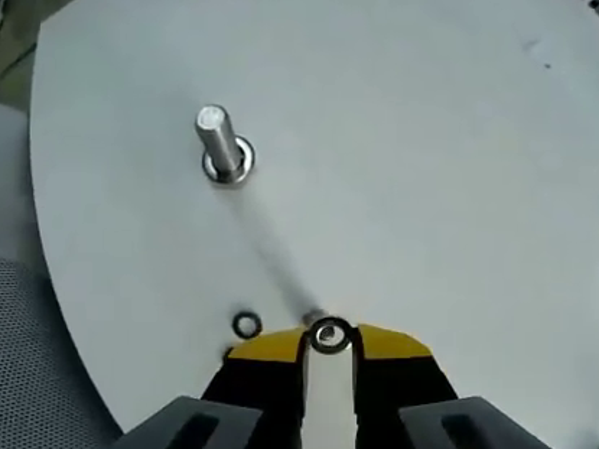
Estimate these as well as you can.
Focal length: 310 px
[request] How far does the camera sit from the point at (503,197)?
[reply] 214 mm
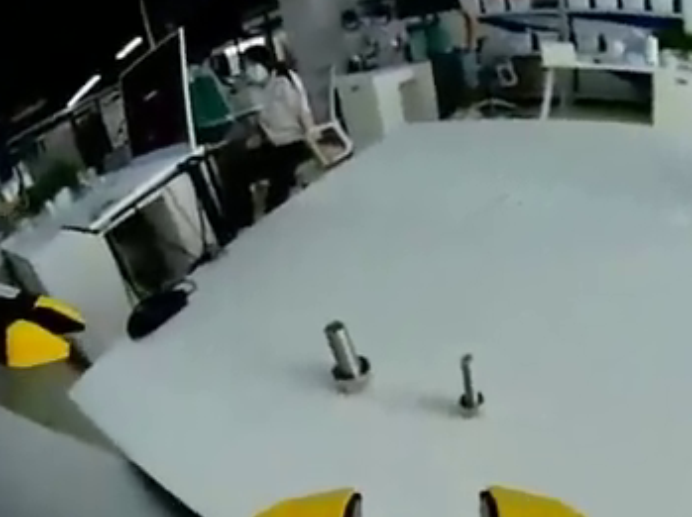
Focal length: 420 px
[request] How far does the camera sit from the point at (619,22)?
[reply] 3541 mm
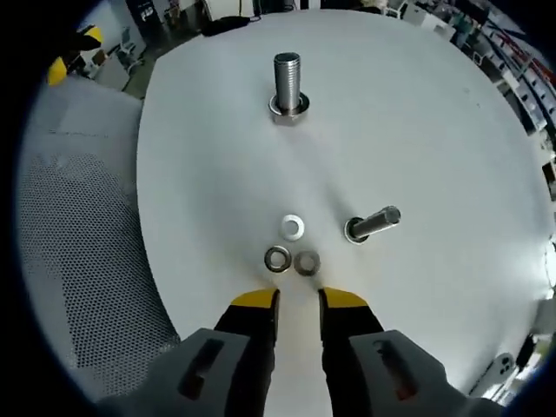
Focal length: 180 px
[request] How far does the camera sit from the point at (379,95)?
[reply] 170 mm
